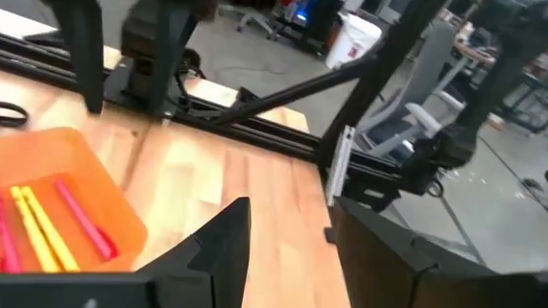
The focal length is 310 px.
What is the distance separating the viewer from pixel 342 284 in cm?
45.0

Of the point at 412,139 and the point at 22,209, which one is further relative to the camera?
the point at 412,139

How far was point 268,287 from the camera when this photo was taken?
0.395 meters

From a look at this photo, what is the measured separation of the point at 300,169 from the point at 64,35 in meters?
0.506

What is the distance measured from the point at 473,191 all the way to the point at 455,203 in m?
0.541

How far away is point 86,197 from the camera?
376mm

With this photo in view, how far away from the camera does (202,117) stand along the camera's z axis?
0.561 m

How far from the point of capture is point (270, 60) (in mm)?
3406

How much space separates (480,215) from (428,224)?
2.669ft

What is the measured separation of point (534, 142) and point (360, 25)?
11.772 ft

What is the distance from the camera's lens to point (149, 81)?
19.95 inches

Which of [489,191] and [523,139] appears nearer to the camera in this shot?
[489,191]

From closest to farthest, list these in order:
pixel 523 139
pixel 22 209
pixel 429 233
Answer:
pixel 22 209, pixel 429 233, pixel 523 139

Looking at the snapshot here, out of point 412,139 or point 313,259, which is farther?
point 412,139

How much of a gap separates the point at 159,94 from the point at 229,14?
162.53 inches

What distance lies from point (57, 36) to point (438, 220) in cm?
257.8

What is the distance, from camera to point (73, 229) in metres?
0.342

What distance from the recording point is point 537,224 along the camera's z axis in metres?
3.115

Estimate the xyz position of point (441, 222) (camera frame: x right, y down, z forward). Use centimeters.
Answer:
(129.2, 52.6, 240.2)

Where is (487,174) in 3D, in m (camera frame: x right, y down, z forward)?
(2.405, 0.229, 3.537)

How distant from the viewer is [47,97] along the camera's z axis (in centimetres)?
47.2

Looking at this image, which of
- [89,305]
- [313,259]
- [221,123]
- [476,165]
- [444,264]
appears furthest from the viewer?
[476,165]

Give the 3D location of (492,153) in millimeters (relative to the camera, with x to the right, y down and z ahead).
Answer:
(2908, -11, 4170)
